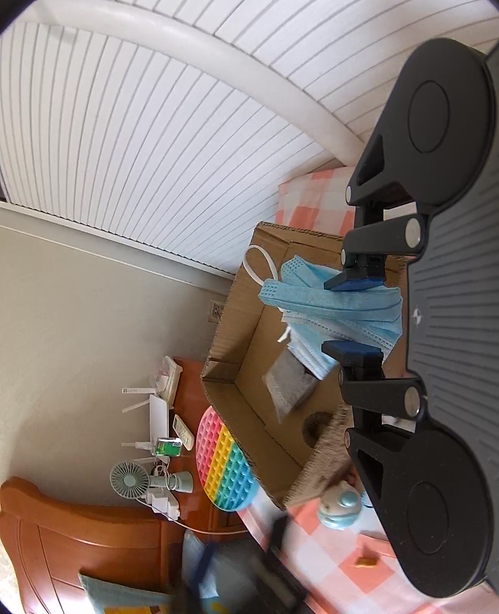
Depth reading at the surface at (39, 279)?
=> 70.6cm
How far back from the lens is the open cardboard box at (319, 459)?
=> 22.1cm
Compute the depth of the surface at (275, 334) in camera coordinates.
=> 40.3cm
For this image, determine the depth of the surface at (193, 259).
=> 96.5cm
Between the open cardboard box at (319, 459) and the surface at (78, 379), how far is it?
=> 84.3cm
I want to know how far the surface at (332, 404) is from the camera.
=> 29.1cm
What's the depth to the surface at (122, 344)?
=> 86.8cm
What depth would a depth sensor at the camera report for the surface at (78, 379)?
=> 76.4cm
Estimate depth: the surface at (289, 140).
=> 38.5cm
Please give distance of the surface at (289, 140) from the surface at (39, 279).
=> 84.0cm
